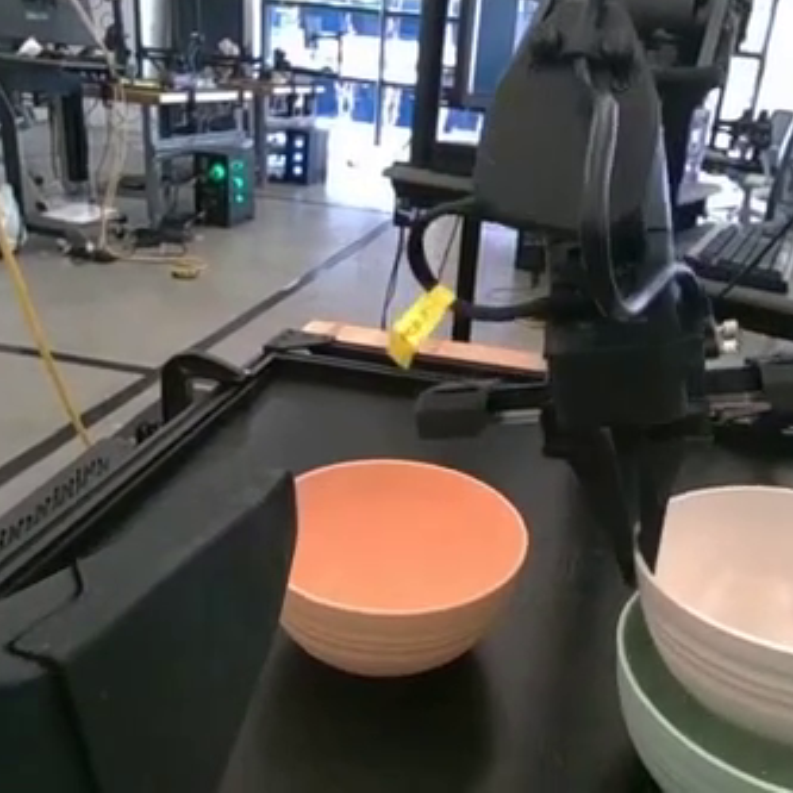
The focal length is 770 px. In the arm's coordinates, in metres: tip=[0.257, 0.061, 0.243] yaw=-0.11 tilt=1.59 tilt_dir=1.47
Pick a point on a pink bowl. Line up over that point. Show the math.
Pink bowl: pixel (406, 560)
Going straight down, the gripper lands: below the picture
Error right in the picture ~ -0.050 m
Error up in the picture ~ 0.310 m
Picture right, in the arm's axes = (cos(yaw), sin(yaw)) = (cos(-0.11), sin(-0.11)) = (0.994, -0.110)
Picture up, in the arm's axes = (-sin(yaw), cos(yaw)) = (0.110, 0.994)
Move = error right * picture right + error up * picture up = -0.050 * (0.994, -0.110) + 0.310 * (0.110, 0.994) = (-0.016, 0.314) m
Goal = tip + move = (0.257, 0.061) + (-0.016, 0.314) = (0.241, 0.375) m
Length of the move = sqrt((-0.016)**2 + 0.314**2) = 0.314 m
Lined up to begin with (within 0.02 m)? 0.314 >= 0.02, so no
